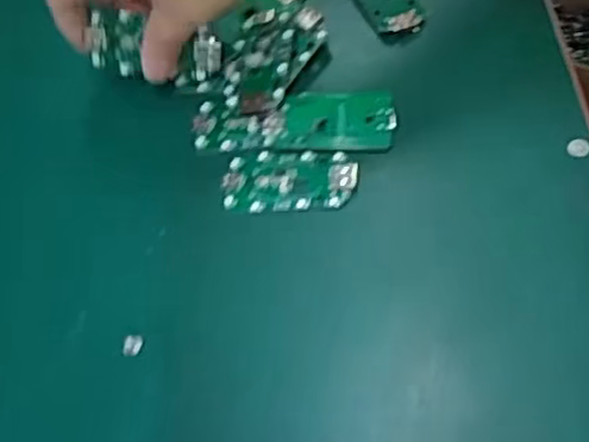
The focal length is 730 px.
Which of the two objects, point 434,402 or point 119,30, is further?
point 119,30

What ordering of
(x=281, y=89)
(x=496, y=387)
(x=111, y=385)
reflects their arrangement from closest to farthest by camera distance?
(x=496, y=387), (x=111, y=385), (x=281, y=89)

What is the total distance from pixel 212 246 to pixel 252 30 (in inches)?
4.74

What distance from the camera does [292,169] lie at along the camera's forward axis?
1.202 feet

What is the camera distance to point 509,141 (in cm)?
35.5

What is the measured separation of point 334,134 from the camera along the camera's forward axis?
36.8 centimetres

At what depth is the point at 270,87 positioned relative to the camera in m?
0.378

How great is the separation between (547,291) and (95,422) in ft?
0.645

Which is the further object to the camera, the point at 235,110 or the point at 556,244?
the point at 235,110

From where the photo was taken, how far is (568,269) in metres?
0.313

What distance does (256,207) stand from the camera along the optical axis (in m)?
0.361

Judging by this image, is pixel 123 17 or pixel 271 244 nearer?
pixel 271 244

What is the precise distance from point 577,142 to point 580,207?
3.7cm

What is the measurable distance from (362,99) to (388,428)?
16.2 centimetres

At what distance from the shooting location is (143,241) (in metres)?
0.368

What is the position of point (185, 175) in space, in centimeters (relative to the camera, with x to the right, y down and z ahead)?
(-5.2, -2.3, 38.2)

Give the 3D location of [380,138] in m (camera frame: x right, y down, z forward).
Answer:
(0.043, -0.041, 0.363)

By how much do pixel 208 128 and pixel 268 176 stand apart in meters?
0.045

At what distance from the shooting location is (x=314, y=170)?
0.363 m

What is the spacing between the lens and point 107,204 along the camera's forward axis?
15.58 inches

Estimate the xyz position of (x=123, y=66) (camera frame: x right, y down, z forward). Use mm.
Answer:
(-85, -80, 398)

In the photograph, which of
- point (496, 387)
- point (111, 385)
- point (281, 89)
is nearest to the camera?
point (496, 387)
